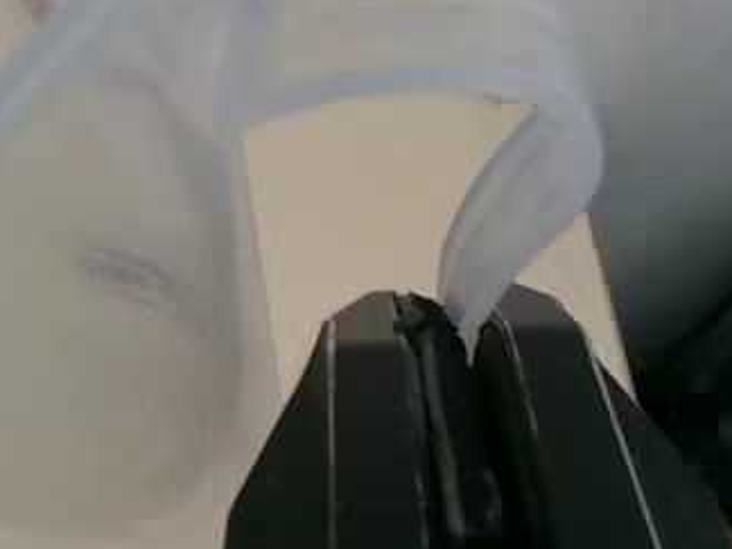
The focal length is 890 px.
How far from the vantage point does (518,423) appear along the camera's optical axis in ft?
0.213

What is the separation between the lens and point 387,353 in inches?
2.77

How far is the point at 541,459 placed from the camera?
0.062 m

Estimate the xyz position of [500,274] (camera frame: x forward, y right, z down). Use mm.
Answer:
(79, 12, 0)

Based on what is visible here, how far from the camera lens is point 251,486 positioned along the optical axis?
0.062 metres

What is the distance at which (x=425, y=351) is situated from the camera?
7.3cm

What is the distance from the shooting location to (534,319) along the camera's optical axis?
0.073 meters

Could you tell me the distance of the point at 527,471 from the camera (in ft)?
0.202

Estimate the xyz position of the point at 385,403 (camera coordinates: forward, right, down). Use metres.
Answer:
(0.066, 0.001, 0.010)

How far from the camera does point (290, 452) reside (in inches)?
2.48

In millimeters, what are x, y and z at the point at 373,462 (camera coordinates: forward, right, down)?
(62, 1, 13)

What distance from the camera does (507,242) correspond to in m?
0.077
